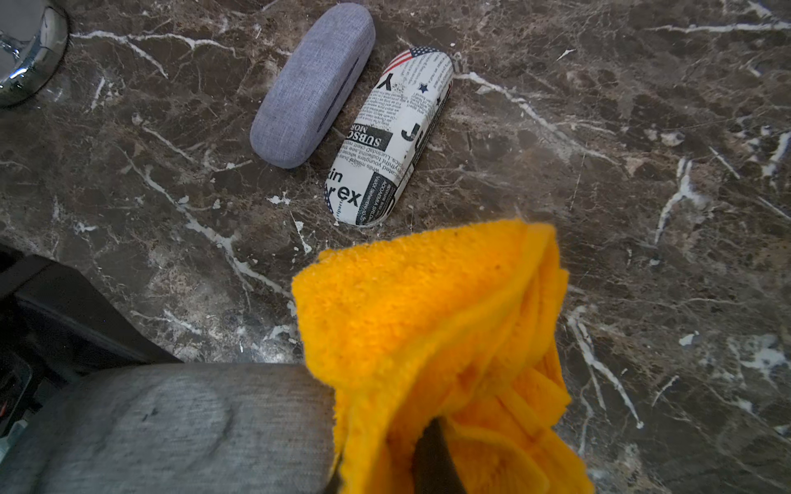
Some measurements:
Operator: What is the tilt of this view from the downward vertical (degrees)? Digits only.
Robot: 13
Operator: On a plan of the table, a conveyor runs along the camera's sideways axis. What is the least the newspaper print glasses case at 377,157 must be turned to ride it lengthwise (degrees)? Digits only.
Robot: 62
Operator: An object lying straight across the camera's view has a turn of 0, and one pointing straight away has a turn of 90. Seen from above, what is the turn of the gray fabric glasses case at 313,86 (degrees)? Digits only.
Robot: 60
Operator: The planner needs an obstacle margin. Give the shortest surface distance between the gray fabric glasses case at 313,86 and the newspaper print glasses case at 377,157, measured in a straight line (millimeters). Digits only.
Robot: 28
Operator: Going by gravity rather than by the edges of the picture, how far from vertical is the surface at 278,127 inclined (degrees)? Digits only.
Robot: 83
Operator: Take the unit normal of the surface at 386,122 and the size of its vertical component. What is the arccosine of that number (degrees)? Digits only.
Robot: 13
